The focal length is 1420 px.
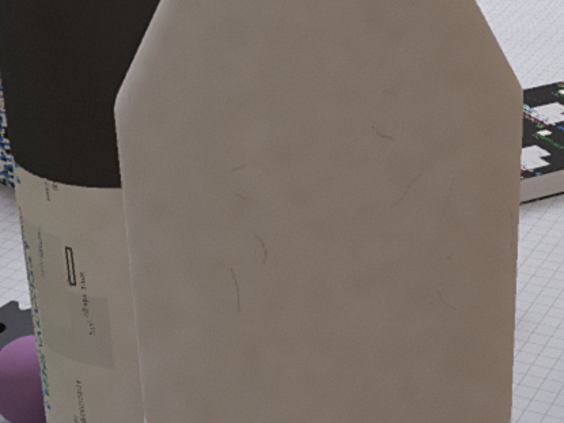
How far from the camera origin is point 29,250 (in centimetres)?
49.2

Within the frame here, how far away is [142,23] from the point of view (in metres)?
0.435

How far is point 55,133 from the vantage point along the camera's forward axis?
45.6 centimetres

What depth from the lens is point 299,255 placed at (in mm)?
276
